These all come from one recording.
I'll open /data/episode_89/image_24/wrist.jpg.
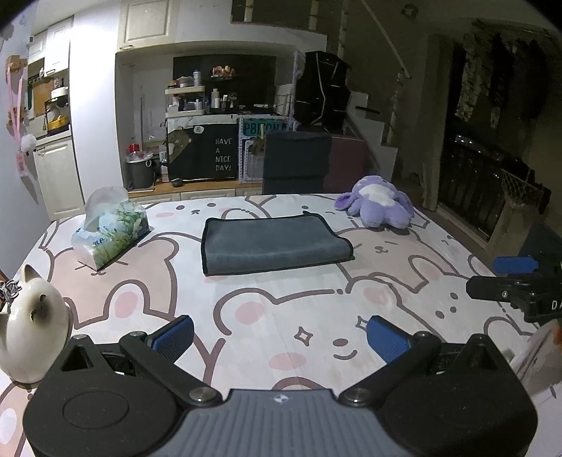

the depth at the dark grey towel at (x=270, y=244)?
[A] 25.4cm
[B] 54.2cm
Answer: B
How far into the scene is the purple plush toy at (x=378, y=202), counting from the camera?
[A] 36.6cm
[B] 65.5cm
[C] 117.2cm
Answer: B
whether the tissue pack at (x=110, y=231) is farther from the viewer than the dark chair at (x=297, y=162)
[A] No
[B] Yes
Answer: A
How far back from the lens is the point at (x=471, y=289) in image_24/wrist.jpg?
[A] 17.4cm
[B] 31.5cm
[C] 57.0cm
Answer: A
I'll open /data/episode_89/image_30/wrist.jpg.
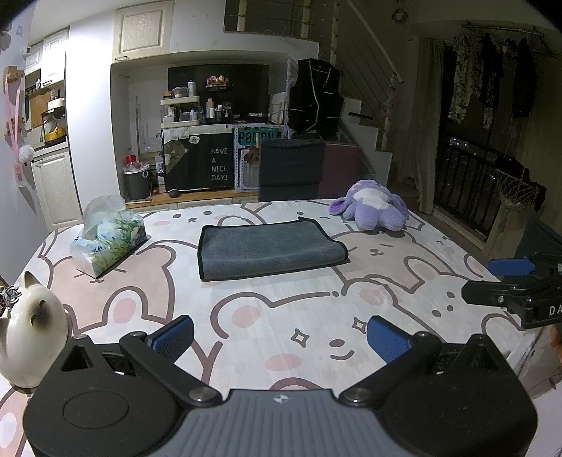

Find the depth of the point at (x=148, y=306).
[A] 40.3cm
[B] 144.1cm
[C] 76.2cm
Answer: A
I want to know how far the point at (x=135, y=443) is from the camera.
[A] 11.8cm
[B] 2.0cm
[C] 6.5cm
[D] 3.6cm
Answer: D
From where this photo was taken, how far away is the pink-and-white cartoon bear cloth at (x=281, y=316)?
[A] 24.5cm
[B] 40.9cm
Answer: B
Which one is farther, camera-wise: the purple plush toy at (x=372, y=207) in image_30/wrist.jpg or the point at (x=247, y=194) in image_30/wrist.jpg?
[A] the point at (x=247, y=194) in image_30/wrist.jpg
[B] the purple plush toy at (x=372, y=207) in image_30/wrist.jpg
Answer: A
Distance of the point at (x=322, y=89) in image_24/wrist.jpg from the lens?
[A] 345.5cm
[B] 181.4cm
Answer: B
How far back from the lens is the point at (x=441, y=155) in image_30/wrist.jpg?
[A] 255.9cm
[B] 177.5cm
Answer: A
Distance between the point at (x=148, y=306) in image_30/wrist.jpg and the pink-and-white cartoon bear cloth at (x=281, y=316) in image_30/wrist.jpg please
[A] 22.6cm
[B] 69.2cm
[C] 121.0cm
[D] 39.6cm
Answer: A
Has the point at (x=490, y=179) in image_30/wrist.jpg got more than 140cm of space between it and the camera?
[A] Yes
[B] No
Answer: A
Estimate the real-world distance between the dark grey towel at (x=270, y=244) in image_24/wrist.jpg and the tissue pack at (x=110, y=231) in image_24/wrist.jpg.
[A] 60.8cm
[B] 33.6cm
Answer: B
